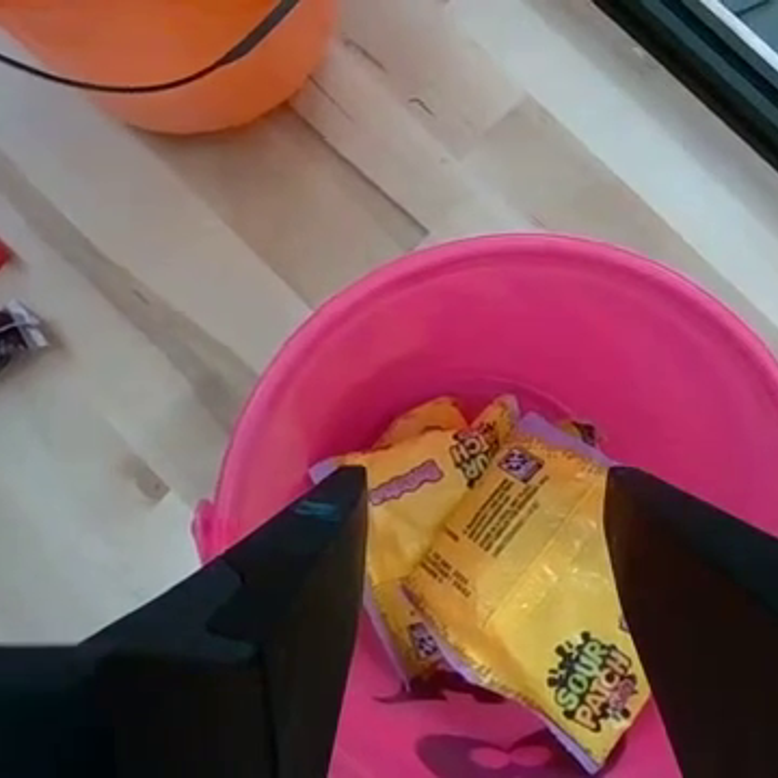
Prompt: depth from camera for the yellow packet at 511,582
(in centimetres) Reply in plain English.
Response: The yellow packet at 511,582 has a depth from the camera of 20.8 cm.

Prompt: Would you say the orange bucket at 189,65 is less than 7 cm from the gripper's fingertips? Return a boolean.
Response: False

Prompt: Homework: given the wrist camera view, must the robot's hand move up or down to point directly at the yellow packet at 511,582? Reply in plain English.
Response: In the camera picture, the jaws need to travel toward the yellow packet at 511,582 by going down.

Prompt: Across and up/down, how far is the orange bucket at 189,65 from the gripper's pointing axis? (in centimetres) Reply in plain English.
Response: In gripper coordinates, pointing the fingers straight at the orange bucket at 189,65 calls for a shift of 8.2 cm left and 7.1 cm up.

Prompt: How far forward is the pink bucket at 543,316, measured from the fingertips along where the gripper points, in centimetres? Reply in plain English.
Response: Moving straight along its axis, the tool tip reaches the level of the pink bucket at 543,316 after 9.9 cm.

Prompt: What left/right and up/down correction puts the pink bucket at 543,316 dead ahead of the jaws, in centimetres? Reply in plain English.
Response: Lining the jaws up with the pink bucket at 543,316 requires a translation of 1.9 cm right and 0.3 cm up.

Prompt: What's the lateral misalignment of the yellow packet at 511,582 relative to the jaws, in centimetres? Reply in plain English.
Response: Centering the tool tip on the yellow packet at 511,582 calls for a sideways translation of 1.1 cm right.

